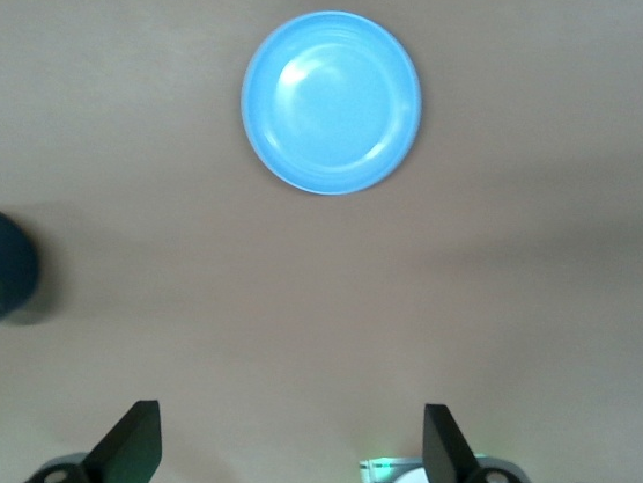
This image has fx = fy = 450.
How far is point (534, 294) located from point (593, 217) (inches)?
Roughly 4.8 inches in a straight line.
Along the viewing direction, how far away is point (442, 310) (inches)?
About 23.8 inches from the camera.
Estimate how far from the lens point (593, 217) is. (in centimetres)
Around 54.6 centimetres.
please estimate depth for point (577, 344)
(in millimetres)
About 602 millimetres.
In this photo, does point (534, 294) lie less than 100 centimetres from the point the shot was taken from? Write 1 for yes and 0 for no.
1
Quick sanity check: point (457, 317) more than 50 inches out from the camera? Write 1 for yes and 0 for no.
0
